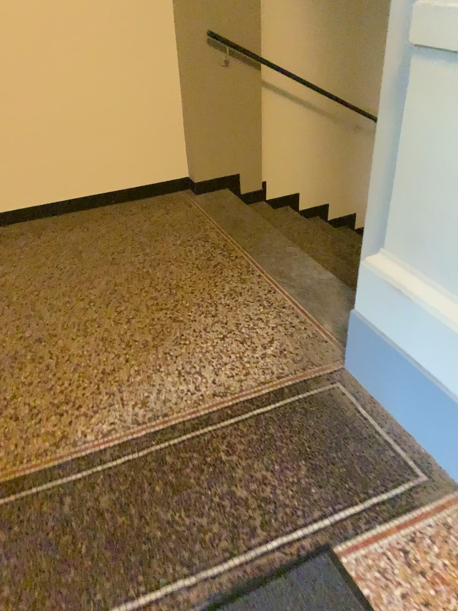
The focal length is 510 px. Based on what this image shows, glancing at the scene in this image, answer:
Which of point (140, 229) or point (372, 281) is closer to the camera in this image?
point (372, 281)

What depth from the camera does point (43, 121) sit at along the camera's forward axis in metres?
3.13

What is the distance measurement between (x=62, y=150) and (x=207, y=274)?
1368 mm

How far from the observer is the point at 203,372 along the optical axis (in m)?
2.09

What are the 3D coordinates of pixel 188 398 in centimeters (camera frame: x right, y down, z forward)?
(-15, 39, 196)

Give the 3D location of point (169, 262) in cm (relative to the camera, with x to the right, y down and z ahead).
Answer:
(-33, -21, 287)

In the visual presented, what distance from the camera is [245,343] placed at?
2.23 metres

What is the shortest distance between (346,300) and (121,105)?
195 cm

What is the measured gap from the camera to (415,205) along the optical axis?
1520 mm

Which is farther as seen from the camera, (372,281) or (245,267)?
(245,267)

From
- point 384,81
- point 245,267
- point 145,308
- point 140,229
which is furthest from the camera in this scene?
point 140,229

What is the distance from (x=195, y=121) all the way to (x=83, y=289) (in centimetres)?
146

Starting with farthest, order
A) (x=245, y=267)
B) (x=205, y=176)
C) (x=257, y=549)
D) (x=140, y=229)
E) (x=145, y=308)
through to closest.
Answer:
(x=205, y=176) → (x=140, y=229) → (x=245, y=267) → (x=145, y=308) → (x=257, y=549)

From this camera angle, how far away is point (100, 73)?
3131 millimetres

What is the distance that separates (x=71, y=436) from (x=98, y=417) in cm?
12

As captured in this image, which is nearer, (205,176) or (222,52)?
(222,52)

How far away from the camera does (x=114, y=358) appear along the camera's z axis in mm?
2195

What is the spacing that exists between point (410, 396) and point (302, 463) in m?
0.42

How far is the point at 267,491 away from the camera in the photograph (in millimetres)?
1601

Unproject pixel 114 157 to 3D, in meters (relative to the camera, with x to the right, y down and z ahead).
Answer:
(-0.77, -0.96, 3.43)

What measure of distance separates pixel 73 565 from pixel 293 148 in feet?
10.9

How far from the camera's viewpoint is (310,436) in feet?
5.81

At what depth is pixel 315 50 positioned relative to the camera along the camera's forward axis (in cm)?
365
